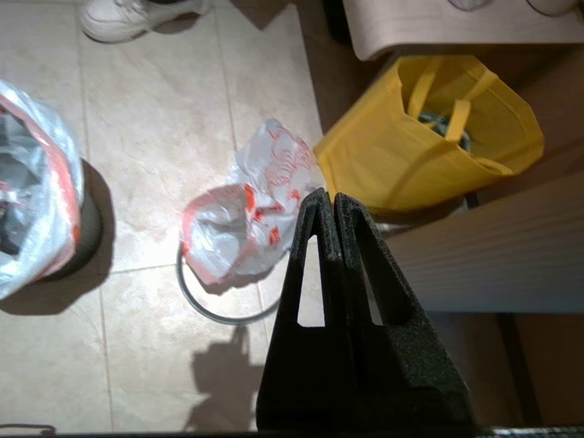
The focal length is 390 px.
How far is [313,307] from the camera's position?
0.854 meters

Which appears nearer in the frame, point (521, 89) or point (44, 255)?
point (44, 255)

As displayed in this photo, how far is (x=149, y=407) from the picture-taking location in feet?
2.439

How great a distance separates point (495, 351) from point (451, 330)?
0.430ft

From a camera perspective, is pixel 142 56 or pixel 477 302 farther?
pixel 142 56

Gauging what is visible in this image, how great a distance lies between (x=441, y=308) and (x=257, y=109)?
59.0 centimetres

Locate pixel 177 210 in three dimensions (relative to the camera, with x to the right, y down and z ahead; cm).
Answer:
(-24.1, -1.8, 83.7)

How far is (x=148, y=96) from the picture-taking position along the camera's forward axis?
0.866 m

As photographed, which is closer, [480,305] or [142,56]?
[480,305]

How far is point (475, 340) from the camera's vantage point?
92.8 cm

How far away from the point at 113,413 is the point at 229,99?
2.254 ft

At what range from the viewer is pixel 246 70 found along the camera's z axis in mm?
931

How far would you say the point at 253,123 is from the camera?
2.991ft

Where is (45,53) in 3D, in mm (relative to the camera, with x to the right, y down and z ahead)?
(-517, -348, 831)

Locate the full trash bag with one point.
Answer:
(241, 213)

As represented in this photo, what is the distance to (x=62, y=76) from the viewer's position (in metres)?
0.831

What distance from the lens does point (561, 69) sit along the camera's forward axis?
712 mm

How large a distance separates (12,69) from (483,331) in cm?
120.1
